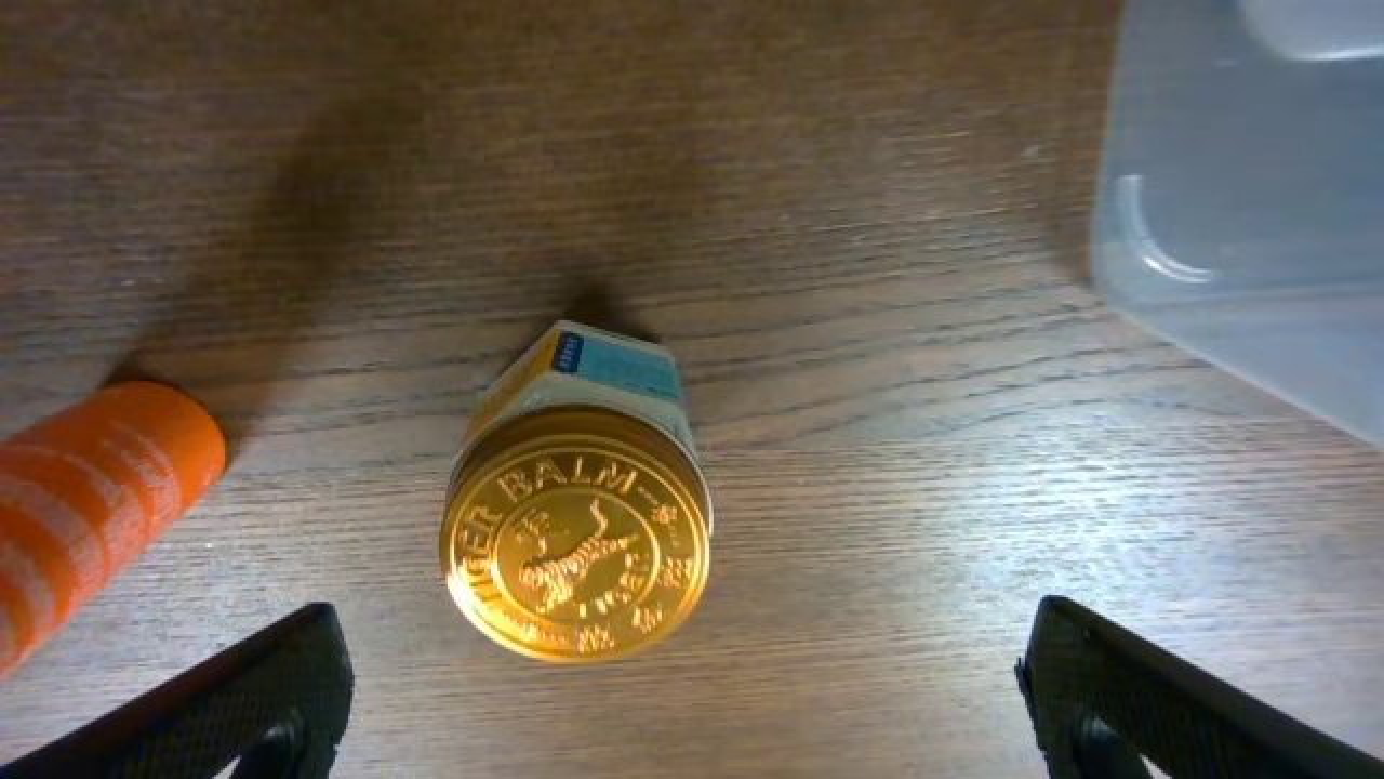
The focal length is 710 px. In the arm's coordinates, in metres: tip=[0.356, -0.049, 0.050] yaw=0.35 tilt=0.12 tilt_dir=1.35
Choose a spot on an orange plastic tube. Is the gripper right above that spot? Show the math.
Orange plastic tube: pixel (109, 468)
Where the gripper would land: (683, 597)
Gap right in the image ≈ -0.095 m
Gap up in the image ≈ 0.011 m
Image right, in the arm's axes = (cos(yaw), sin(yaw)) = (cos(0.35), sin(0.35)) = (0.939, 0.343)
Image up, in the arm's axes = (-sin(yaw), cos(yaw)) = (-0.343, 0.939)
Move = gap right × image right + gap up × image up = -0.095 × (0.939, 0.343) + 0.011 × (-0.343, 0.939) = (-0.093, -0.022) m
Target = tip + move = (0.356, -0.049) + (-0.093, -0.022) = (0.263, -0.071) m
Distance to move = √((-0.093)² + (-0.022)²) = 0.096 m
Lined up (within 0.02 m)? 0.096 ≥ 0.02, so no
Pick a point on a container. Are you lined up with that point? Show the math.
Container: pixel (1238, 228)
Where the gripper would land: (683, 597)
Gap right in the image ≈ 0.116 m
Gap up in the image ≈ 0.047 m
Image right, in the arm's axes = (cos(yaw), sin(yaw)) = (cos(0.35), sin(0.35)) = (0.939, 0.343)
Image up, in the arm's axes = (-sin(yaw), cos(yaw)) = (-0.343, 0.939)
Move = gap right × image right + gap up × image up = 0.116 × (0.939, 0.343) + 0.047 × (-0.343, 0.939) = (0.093, 0.084) m
Target = tip + move = (0.356, -0.049) + (0.093, 0.084) = (0.449, 0.035) m
Distance to move = √(0.093² + 0.084²) = 0.125 m
Lined up (within 0.02 m)? 0.125 ≥ 0.02, so no
